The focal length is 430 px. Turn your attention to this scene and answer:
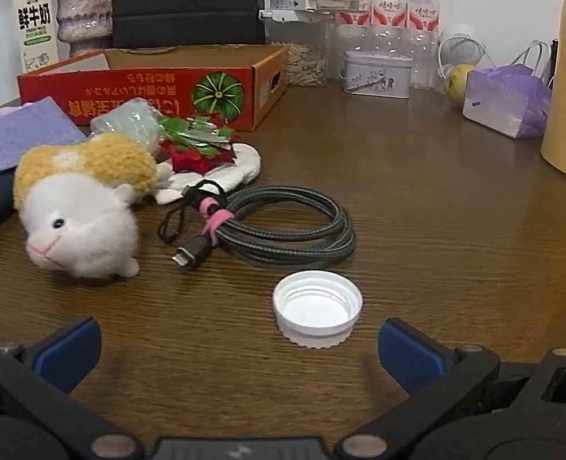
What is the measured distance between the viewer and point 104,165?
0.830ft

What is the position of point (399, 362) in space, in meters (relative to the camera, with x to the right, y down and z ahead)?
(0.035, 0.039, 0.120)

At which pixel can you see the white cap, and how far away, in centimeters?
[317,313], 19.0 centimeters

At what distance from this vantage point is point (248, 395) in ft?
0.539

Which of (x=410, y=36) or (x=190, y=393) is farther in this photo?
(x=410, y=36)

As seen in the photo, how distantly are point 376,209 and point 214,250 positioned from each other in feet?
0.411

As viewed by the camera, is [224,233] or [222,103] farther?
[222,103]

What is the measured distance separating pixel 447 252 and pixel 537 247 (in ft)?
0.255

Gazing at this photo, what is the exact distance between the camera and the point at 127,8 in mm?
620

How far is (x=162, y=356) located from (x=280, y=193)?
152mm

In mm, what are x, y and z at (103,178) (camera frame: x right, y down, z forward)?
(-113, -32, 251)

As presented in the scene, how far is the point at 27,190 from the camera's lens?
22.5 cm

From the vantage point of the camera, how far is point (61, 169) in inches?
9.09

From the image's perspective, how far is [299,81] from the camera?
2.166 ft

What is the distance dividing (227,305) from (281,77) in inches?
16.92

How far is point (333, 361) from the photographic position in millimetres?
182

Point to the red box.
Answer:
[148,92]

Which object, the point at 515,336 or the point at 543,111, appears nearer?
the point at 515,336

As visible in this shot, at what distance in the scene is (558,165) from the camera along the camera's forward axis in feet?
1.287
